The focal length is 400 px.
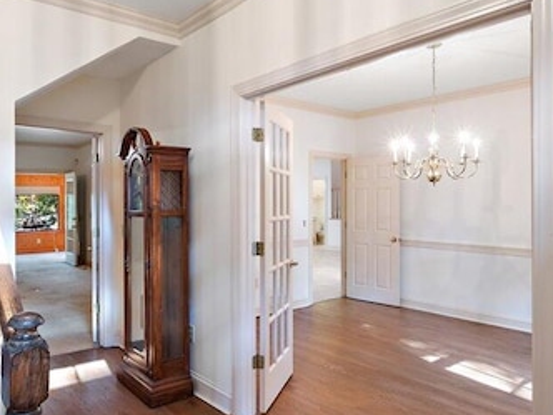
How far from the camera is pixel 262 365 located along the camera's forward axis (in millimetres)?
2705

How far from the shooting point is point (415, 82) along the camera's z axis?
4872 millimetres

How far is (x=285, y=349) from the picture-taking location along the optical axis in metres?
3.21

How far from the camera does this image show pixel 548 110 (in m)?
1.50

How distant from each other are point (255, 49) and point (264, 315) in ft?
5.66

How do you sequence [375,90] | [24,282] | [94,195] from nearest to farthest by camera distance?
[94,195], [375,90], [24,282]

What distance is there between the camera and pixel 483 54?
161 inches

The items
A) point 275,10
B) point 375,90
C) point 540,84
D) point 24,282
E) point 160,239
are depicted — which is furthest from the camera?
point 24,282

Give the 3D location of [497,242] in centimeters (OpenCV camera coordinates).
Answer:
(246, 40, 532)

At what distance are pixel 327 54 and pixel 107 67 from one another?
222 centimetres

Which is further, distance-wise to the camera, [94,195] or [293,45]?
[94,195]

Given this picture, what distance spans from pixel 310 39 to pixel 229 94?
2.28ft

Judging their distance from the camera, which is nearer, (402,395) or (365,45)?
(365,45)

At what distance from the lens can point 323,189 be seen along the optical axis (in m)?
14.1

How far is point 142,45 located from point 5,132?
1.27 m

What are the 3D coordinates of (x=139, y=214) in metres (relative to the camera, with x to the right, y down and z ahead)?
(-1.08, 0.05, 2.92)

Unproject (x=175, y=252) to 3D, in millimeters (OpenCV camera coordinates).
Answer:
(-788, 337, 2927)

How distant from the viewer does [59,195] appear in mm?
10467

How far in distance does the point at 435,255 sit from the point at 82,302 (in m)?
4.86

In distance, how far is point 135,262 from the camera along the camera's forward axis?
10.6 feet

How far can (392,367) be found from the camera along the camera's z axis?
146 inches

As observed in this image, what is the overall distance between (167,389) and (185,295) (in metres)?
0.65

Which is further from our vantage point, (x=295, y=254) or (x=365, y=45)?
(x=295, y=254)
